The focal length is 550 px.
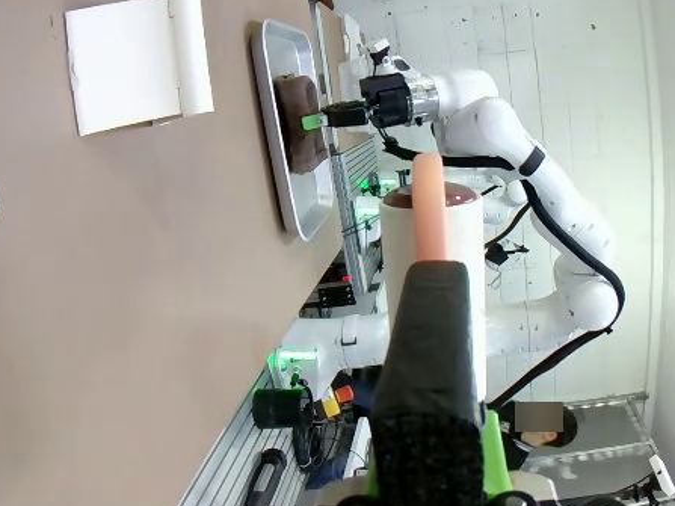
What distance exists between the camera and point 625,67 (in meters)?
3.282

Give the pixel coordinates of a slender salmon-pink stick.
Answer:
(426,200)

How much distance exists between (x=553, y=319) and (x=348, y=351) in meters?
0.424

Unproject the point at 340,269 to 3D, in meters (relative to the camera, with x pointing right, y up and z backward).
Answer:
(0.012, -0.073, -2.414)

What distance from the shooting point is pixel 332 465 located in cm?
128.2

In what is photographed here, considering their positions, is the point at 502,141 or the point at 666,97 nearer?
the point at 502,141

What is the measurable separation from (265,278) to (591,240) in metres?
0.561

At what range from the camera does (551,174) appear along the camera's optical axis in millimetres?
867

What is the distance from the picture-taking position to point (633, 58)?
127.97 inches

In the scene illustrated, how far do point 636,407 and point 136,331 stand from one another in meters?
4.410

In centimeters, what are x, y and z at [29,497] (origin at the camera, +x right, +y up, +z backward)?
(-20.4, -15.5, -29.3)

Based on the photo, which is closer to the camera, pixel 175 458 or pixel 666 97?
pixel 175 458

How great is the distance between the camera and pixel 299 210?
956 mm

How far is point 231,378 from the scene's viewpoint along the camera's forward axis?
2.065 feet

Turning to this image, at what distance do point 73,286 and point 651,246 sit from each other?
4032 millimetres

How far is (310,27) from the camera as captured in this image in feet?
3.801

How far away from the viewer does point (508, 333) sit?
1.030m

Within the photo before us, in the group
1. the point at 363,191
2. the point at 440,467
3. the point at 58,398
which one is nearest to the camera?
the point at 440,467
